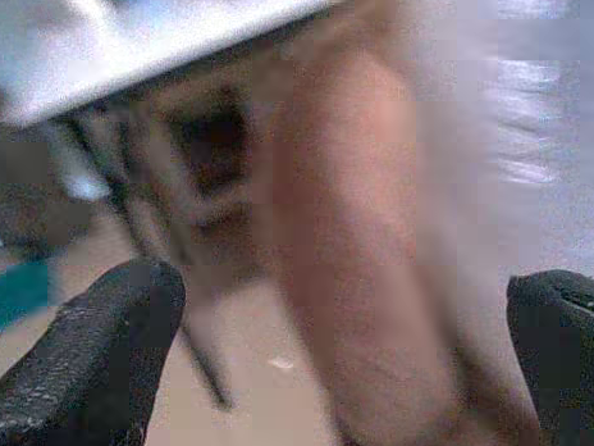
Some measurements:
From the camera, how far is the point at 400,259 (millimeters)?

About 471 mm.

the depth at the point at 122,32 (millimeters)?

About 850 mm.

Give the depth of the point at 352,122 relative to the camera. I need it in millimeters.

About 525 mm.

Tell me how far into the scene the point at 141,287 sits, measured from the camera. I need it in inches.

About 3.2 in.

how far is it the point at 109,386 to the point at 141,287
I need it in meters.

About 0.018 m.

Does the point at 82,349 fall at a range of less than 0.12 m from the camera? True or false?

True.

